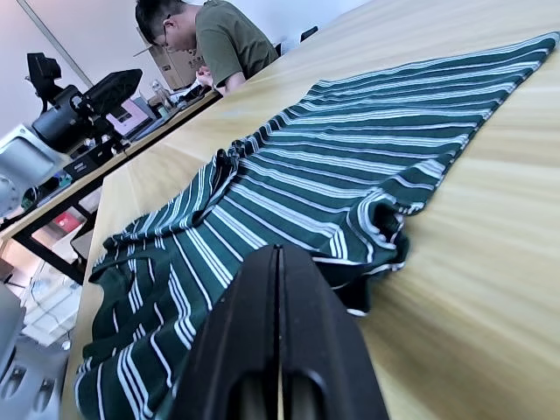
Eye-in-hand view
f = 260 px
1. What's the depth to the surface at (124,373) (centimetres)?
Approximately 16.2 centimetres.
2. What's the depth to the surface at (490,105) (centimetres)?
Approximately 19.3 centimetres.
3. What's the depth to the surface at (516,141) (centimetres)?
Approximately 16.1 centimetres.
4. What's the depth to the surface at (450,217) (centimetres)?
Approximately 14.9 centimetres.
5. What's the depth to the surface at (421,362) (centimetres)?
Approximately 10.9 centimetres.
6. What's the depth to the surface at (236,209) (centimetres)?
Approximately 27.1 centimetres.
